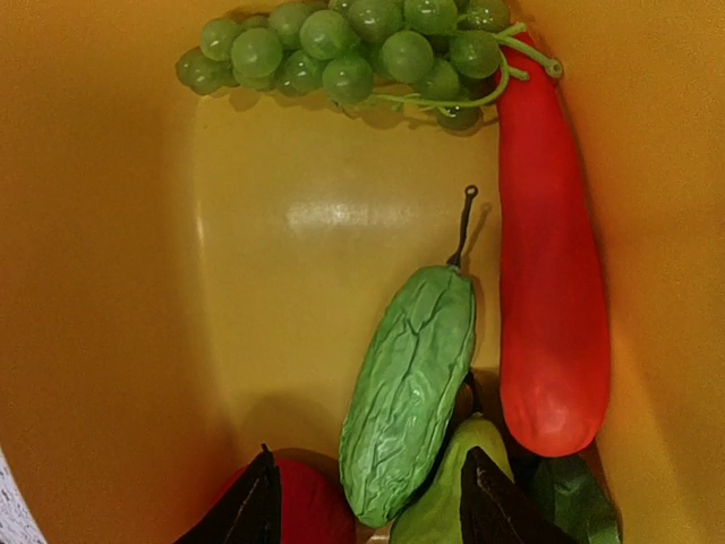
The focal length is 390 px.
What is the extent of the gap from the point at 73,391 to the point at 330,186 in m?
0.133

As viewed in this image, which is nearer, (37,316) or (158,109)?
(37,316)

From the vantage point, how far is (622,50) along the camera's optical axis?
8.6 cm

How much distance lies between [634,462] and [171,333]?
202 mm

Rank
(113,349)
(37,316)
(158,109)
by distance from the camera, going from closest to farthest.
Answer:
(37,316), (113,349), (158,109)

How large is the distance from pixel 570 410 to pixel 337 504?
0.107m

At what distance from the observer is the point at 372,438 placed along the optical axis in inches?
5.28

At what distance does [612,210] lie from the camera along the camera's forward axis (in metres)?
0.117

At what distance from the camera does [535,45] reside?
127 mm

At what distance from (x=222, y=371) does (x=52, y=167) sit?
12.5 cm

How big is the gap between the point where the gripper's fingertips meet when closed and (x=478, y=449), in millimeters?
29

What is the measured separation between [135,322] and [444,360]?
123 mm

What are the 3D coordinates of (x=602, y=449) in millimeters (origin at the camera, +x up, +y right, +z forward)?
(-75, 99, 128)

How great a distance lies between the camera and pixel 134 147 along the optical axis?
0.142 metres

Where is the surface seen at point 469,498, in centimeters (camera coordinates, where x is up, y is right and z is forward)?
(-5.7, 2.6, 8.3)

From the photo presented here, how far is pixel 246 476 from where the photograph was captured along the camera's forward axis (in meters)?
0.078

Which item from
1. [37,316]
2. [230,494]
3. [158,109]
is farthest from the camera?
[158,109]

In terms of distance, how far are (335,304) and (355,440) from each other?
0.198 ft

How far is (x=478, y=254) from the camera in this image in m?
0.158

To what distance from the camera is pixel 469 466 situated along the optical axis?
0.276ft

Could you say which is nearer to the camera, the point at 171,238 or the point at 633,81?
the point at 633,81

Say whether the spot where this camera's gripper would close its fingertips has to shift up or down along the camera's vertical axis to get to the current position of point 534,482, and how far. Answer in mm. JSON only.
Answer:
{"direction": "down", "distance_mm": 34}

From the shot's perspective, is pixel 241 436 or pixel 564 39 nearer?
pixel 564 39

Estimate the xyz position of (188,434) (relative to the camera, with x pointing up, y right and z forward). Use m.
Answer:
(-0.079, -0.084, 0.161)

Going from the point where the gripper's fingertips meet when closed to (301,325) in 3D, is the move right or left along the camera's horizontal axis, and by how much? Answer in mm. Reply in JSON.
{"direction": "left", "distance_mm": 30}

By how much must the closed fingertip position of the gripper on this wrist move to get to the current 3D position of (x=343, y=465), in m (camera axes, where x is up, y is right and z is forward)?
(-0.027, -0.010, 0.051)

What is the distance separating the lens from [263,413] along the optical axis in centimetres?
18.3
